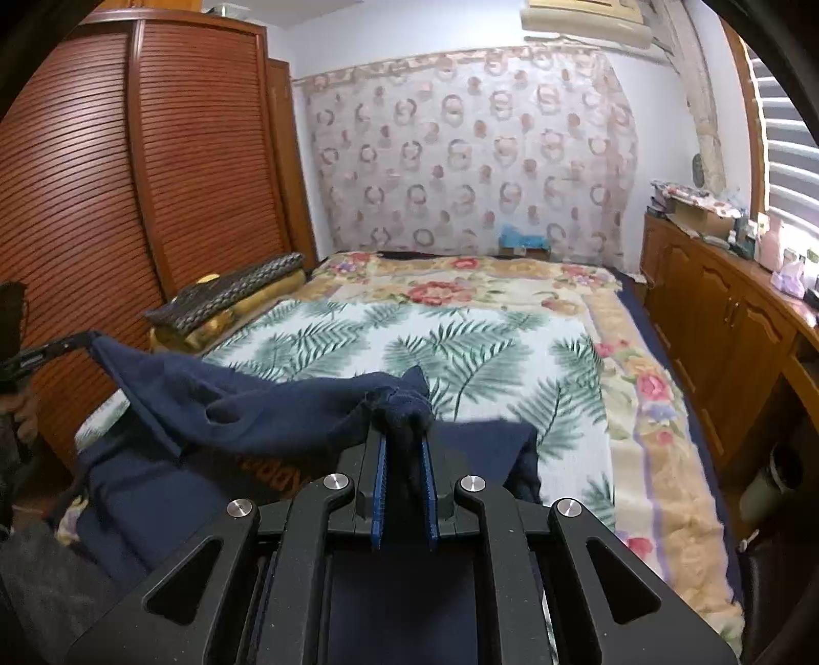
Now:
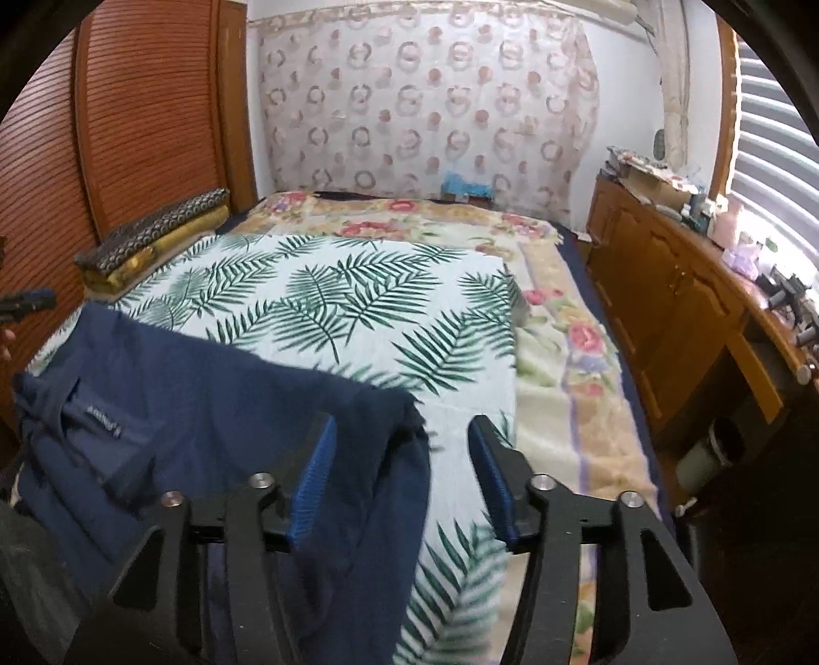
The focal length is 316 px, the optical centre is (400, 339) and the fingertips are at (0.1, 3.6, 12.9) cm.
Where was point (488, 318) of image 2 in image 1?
[580, 385]
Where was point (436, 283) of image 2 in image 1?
[529, 353]
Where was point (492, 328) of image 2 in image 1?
[585, 394]
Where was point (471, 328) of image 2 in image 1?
[566, 396]
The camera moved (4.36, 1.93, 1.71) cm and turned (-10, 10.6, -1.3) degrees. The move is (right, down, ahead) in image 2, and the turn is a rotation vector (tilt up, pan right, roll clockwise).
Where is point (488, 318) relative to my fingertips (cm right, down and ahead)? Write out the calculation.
Match in image 1: (580, 385)
Lens distortion: too large to triangulate
Estimated depth ≈ 30.8 cm
Right of the camera ≈ 8.8 cm
Down from the camera ≈ -2.1 cm
Offset = (right, down, depth) - fingertips = (8.8, -2.1, 30.8) - (0.1, 3.6, 12.9) = (8.7, -5.7, 17.9) cm
Would closing now pinch that exact spot? no
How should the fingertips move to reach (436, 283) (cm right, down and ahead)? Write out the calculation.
Match in image 1: (529, 353)
Lens distortion: too large to triangulate
Estimated depth ≈ 35.6 cm
Right of the camera ≈ 4.2 cm
Down from the camera ≈ -6.4 cm
Offset = (right, down, depth) - fingertips = (4.2, -6.4, 35.6) - (0.1, 3.6, 12.9) = (4.1, -10.0, 22.7) cm
Would closing now pinch that exact spot? no
